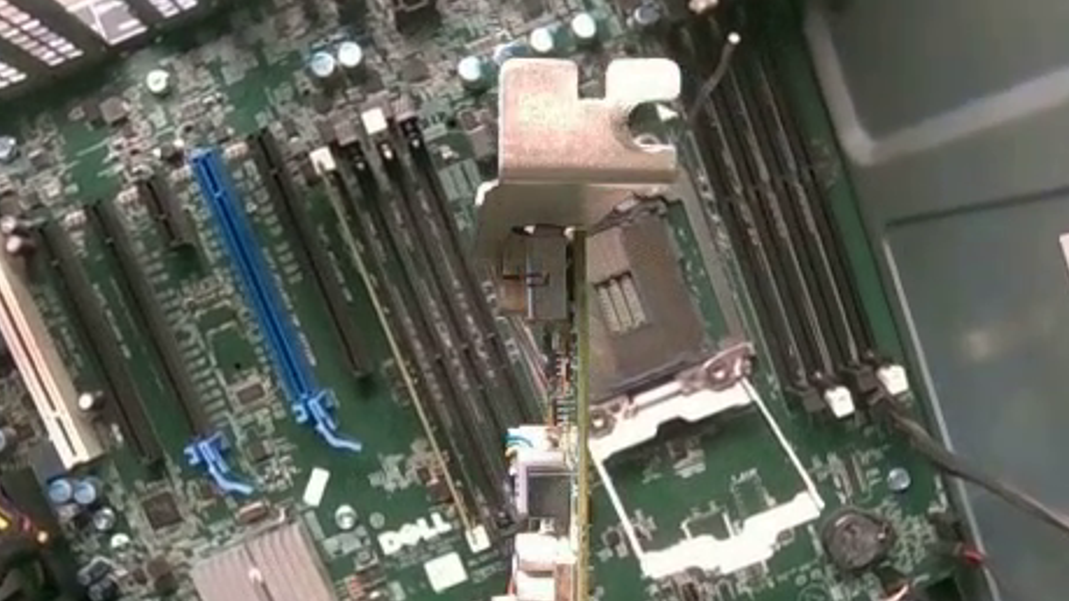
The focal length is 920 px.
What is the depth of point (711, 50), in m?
0.32
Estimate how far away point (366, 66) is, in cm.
31.4
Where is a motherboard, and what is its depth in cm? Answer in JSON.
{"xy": [220, 317], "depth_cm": 32.5}
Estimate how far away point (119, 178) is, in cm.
31.8
